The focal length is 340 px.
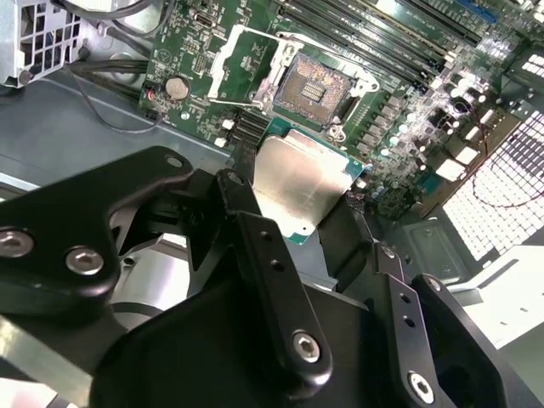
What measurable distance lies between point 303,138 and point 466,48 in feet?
0.77

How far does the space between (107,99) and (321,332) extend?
324mm

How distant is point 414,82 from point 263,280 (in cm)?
28.5

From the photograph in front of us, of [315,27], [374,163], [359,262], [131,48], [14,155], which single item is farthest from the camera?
[374,163]

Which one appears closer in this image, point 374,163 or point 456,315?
point 456,315

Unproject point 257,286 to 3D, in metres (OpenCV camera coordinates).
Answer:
(-0.003, 0.018, 0.072)

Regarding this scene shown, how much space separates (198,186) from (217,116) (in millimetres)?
229

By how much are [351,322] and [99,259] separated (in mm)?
60

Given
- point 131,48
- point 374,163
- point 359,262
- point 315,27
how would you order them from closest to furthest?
point 359,262 < point 315,27 < point 131,48 < point 374,163

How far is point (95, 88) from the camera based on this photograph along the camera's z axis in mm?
320

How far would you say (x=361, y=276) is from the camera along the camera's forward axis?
114 mm

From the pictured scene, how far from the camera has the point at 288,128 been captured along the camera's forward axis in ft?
0.45

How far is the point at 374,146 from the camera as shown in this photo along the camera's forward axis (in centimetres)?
33.7

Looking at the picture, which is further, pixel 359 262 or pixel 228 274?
pixel 359 262

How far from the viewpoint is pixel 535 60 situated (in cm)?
26.6

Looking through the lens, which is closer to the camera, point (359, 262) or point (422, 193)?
point (359, 262)

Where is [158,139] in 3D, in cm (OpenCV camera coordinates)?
(-10.3, -5.7, 30.8)

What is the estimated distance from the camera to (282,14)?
267mm

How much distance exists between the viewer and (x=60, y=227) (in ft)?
0.22

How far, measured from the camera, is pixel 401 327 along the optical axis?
0.268ft

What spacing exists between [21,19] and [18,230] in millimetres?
226

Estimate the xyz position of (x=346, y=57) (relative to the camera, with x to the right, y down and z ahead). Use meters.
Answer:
(0.065, -0.124, 0.287)

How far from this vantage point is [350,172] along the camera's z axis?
145 millimetres
